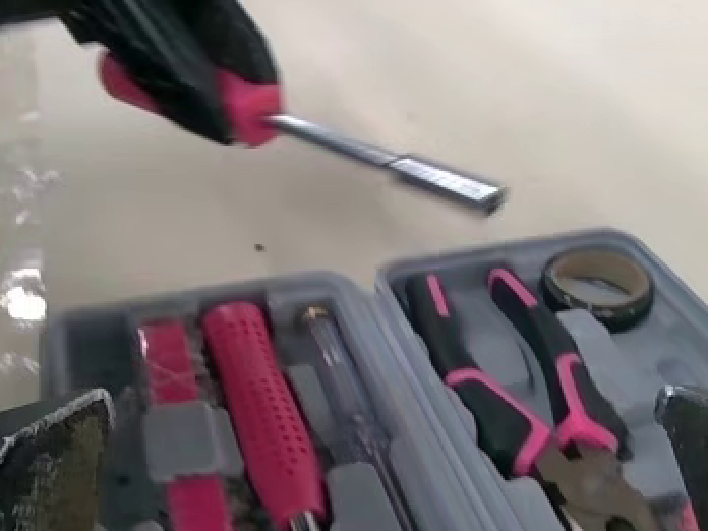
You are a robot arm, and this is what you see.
Query: Is the width of the red handle seen at (275, 442) above 0.048 m?
(a) No
(b) Yes
Result: (a)
Query: which of the red handle seen at (275, 442) and the dark tape roll does the camera see from farther away
(a) the dark tape roll
(b) the red handle
Result: (a)
